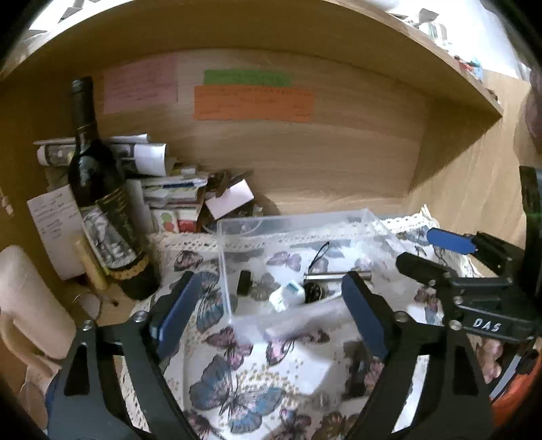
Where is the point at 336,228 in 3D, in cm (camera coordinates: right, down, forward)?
(12.6, 1.9, 38.6)

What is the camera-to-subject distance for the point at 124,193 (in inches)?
7.49

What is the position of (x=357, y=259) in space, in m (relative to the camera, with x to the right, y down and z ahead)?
(0.155, 0.073, 0.344)

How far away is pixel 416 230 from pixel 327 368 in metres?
0.390

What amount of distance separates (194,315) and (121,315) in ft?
0.381

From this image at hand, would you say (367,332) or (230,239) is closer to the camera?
(367,332)

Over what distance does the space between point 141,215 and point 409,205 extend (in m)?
0.604

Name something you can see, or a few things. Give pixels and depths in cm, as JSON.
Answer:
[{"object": "dark wine bottle", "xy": [102, 200], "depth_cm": 15.9}, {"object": "butterfly-print cloth", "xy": [244, 382], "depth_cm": 16.5}]

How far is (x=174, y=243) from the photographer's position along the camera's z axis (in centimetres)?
29.0

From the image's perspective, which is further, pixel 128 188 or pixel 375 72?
pixel 375 72

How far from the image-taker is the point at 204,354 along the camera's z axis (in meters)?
0.188

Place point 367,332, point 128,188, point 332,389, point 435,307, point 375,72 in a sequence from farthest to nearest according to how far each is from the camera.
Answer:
point 375,72 > point 435,307 > point 128,188 > point 332,389 > point 367,332

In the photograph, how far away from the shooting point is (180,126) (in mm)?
309

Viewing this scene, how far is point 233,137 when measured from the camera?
0.341m

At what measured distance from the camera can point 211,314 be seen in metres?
0.233

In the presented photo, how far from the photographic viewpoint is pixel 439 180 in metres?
0.369

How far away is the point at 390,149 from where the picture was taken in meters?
0.408

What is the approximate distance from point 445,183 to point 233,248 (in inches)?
18.99
